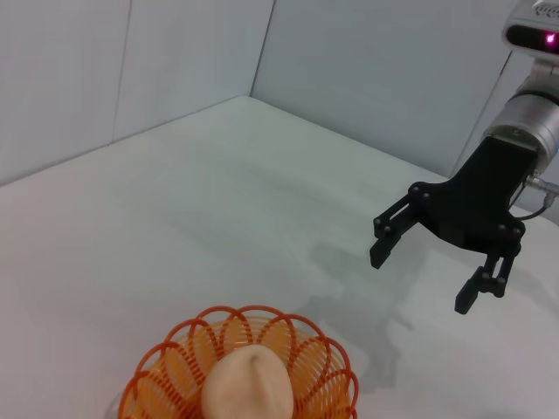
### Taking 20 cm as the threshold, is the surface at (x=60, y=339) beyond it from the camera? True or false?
true

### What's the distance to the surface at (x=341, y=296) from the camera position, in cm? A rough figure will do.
54

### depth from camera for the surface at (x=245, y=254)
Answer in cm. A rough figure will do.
55

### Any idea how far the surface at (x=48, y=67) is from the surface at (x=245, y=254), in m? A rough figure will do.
0.27

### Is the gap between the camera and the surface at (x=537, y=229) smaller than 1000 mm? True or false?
true

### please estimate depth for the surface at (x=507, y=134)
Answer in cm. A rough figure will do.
44

